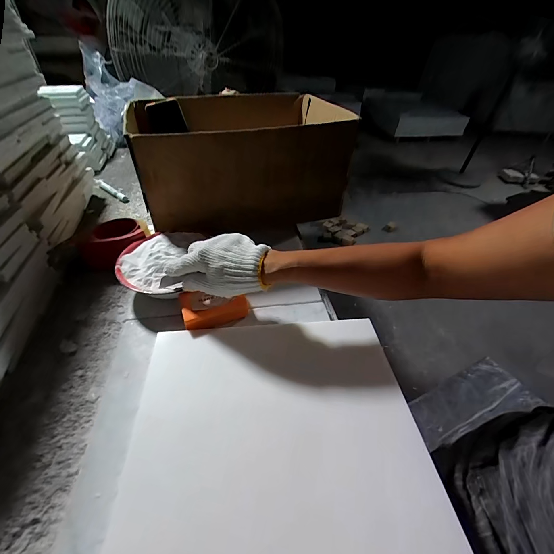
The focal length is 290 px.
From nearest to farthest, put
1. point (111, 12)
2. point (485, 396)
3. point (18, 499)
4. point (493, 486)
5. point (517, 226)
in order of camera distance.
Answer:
point (517, 226), point (18, 499), point (493, 486), point (485, 396), point (111, 12)

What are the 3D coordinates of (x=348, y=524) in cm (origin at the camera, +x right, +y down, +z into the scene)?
(6.7, 23.1, 27.2)

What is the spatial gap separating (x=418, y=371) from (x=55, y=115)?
5.070 ft

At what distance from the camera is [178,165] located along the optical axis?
497 mm

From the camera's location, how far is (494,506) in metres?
0.324

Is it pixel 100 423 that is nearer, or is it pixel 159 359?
pixel 100 423

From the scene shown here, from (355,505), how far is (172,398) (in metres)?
0.218

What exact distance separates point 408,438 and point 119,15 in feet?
6.088

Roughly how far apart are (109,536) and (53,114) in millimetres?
790

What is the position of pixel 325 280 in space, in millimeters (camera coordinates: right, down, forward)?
(60, 5, 366)

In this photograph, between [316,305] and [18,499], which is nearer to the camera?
[18,499]

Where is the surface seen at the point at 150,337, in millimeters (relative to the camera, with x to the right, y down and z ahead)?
(-178, 85, 410)

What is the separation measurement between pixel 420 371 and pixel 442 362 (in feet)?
0.360

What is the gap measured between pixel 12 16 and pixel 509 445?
41.21 inches

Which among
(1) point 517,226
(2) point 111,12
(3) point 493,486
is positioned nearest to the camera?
(1) point 517,226

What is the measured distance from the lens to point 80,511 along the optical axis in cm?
27.0

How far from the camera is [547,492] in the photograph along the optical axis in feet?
0.913

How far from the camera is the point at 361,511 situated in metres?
0.278

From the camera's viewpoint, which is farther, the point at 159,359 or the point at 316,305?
the point at 316,305

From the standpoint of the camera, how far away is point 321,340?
40.2 centimetres

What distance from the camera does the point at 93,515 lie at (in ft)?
0.875

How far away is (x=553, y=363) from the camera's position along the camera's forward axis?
1.271 m

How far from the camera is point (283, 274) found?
14.06 inches
